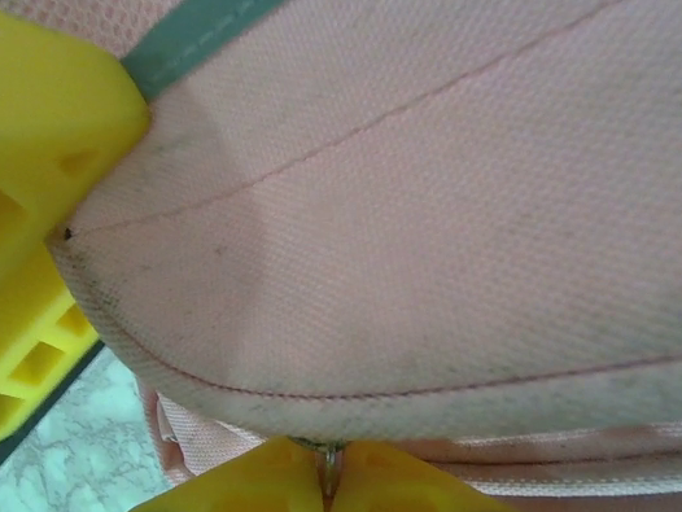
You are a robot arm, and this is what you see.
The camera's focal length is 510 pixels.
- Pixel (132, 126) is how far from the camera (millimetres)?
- 68 millimetres
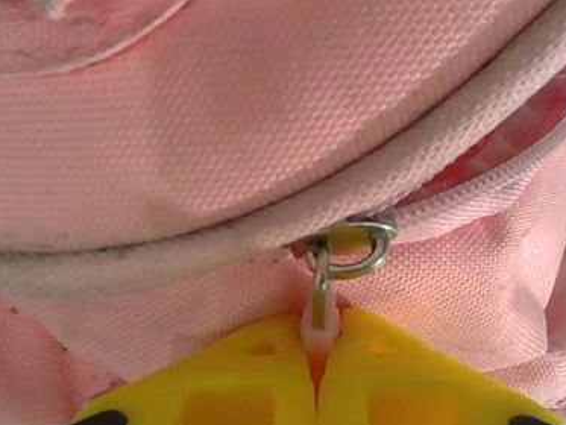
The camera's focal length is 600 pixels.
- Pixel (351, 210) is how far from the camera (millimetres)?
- 74 millimetres
